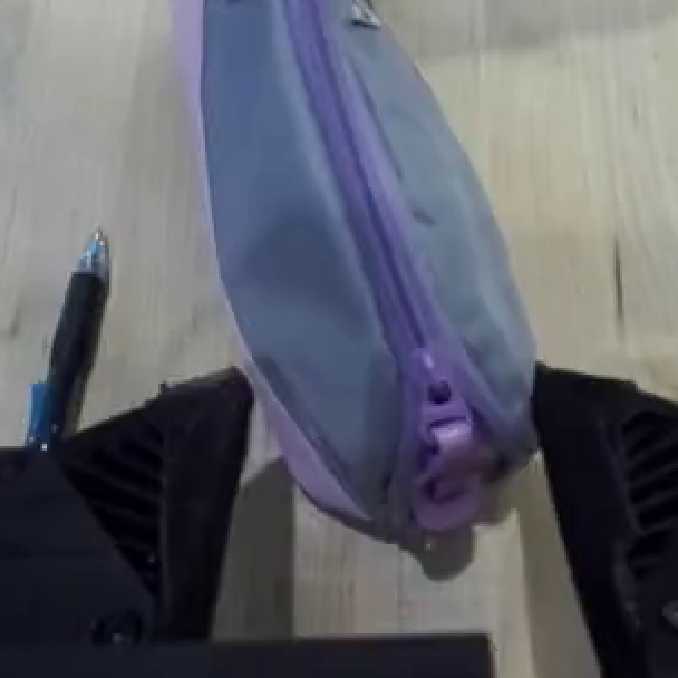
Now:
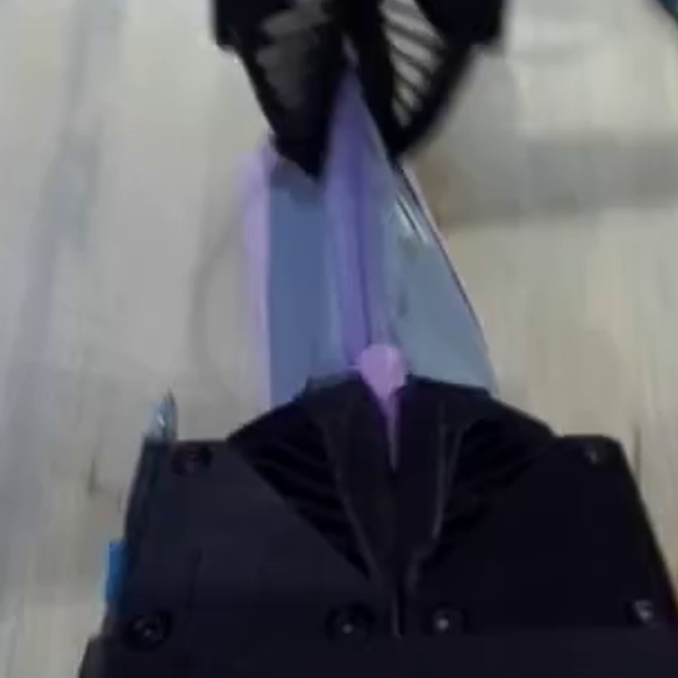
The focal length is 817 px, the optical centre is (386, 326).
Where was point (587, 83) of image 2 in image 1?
out of view
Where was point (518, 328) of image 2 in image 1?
[481, 153]
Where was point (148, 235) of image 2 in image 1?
[80, 81]
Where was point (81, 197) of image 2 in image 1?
[9, 49]
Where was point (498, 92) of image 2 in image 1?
out of view
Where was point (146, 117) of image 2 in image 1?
out of view
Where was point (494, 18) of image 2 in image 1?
out of view
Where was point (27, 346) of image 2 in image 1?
out of view
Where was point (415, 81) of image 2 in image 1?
out of view
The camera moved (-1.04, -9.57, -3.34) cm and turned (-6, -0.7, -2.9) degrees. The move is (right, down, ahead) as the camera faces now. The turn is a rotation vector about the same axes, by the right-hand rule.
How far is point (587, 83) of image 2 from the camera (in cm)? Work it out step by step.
Same point in image 1: out of view, so can't triangulate
Depth by eye ≈ 35.9 cm
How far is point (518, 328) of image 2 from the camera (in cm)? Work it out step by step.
Same point in image 1: (481, 153)
Lens distortion: small
With the camera's turn undone = (481, 153) rotated by (6, 0.7, 2.9) degrees = (505, 66)
Parallax in y = 66 − 328 = -262 px
Pixels from centre = 66 − 326 = -260 px
Depth = (focal length × move down − pixels from centre × move ahead) / parallax = (817 × (-9.57) − (-260) × (-3.34)) / (-262) = (-7818.69 − 868.4) / (-262) = -8687.09 / (-262) = 33.2 cm
